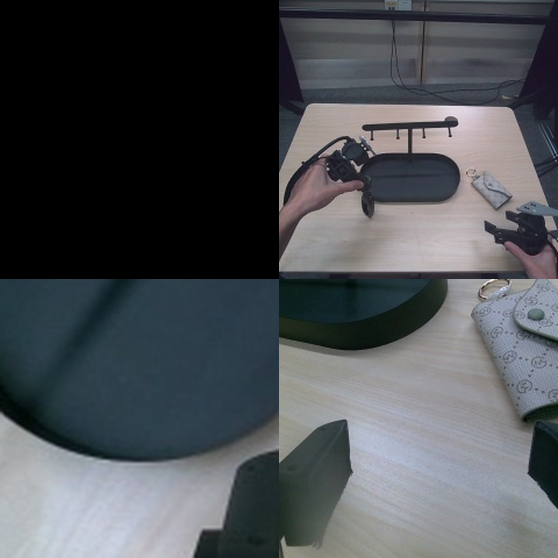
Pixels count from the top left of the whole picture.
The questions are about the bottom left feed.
(1) Guess how far the tray located at (128, 291) is from the lens. Report lengths in metres. Just the number.
Solution: 0.244
(2) How far apart, point to point, are the tray located at (128, 291) and the point at (1, 537)? Report lengths in metres. Just the number.
Solution: 0.111
(3) Range to the point at (1, 537)? Report lengths in metres. Just the number.
Solution: 0.247
(4) Can you estimate how far the point at (22, 444) is from the point at (157, 378)? Report lengths in metres. Just the number.
Solution: 0.060
(5) Would you say the point at (22, 444) sits under 0.1 m away from the camera? True or false?
Solution: False
(6) Now find how far the point at (173, 436) is from the point at (115, 466). Report lengths in metres. Just the number.
Solution: 0.026
(7) Roughly how far is the point at (253, 426) from the point at (121, 482) in the actual scene? Report lengths in metres. Just the number.
Solution: 0.058
